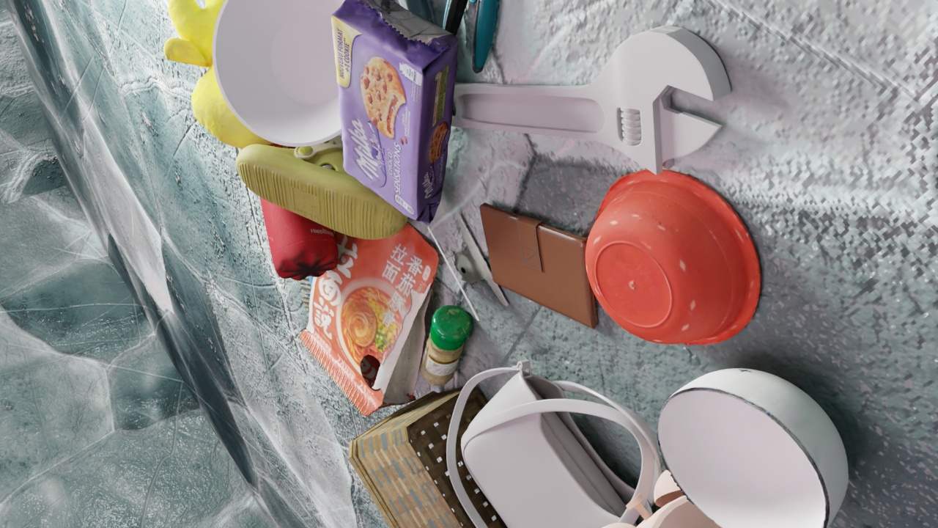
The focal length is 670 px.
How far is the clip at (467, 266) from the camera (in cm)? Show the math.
Edges: (455, 212), (506, 306)
True span ≈ 10.4 cm
Span in the image = √((506 − 455)² + (306 − 212)²) = 107 px
Distance from the camera = focal length × true span ÷ span in the image = 670 × 10.4 ÷ 107 = 65.1 cm
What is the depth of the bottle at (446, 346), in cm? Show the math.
Edges: (458, 306), (430, 385)
True span ≈ 9.1 cm
Span in the image = √((458 − 430)² + (385 − 306)²) = 84 px
Distance from the camera = focal length × true span ÷ span in the image = 670 × 9.1 ÷ 84 = 72.6 cm
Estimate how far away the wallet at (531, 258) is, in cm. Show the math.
Edges: (481, 205), (595, 327)
True span ≈ 14.1 cm
Span in the image = √((595 − 481)² + (327 − 205)²) = 167 px
Distance from the camera = focal length × true span ÷ span in the image = 670 × 14.1 ÷ 167 = 56.6 cm
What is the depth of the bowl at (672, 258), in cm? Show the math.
Edges: (584, 259), (760, 259)
True span ≈ 11.7 cm
Span in the image = 760 − 584 = 176 px
Distance from the camera = focal length × true span ÷ span in the image = 670 × 11.7 ÷ 176 = 44.5 cm
